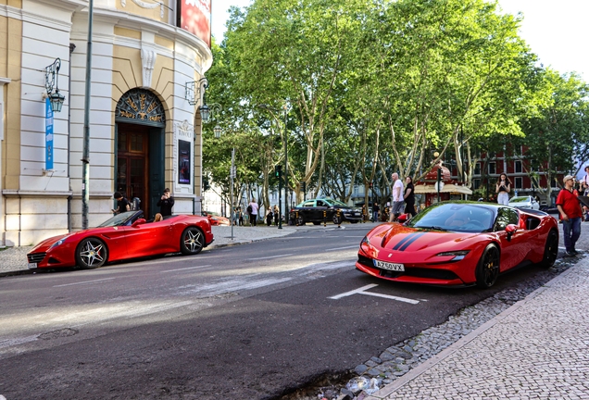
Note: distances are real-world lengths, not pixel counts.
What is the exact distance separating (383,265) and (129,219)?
6872mm

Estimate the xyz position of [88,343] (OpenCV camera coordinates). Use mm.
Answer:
(-1827, 1269, 4414)

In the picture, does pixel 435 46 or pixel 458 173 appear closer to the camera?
pixel 435 46

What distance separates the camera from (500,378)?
345cm

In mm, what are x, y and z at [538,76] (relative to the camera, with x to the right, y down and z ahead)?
(16742, -8482, 34156)

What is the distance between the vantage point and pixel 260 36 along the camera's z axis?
29.9 meters

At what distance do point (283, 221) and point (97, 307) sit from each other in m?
38.0

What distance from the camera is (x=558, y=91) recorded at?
51281 millimetres

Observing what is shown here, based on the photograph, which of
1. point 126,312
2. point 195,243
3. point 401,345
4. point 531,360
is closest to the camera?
point 531,360

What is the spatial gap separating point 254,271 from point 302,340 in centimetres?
399

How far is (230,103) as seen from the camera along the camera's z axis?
121ft

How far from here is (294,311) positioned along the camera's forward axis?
543 centimetres

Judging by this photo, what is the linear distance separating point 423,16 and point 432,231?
1016 inches

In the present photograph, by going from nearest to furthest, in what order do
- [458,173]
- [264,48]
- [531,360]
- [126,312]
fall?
[531,360] → [126,312] → [264,48] → [458,173]

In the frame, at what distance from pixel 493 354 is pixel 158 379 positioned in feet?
8.50

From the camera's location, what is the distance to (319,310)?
5488mm

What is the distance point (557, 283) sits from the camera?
700 centimetres

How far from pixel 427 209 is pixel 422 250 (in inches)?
73.4

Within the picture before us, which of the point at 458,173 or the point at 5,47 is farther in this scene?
the point at 458,173

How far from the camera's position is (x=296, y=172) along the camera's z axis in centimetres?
4997

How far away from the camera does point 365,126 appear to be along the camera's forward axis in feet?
124

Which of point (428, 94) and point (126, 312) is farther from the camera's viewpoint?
point (428, 94)

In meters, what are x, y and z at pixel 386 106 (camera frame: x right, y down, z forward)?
(5.95, -6.01, 32.16)
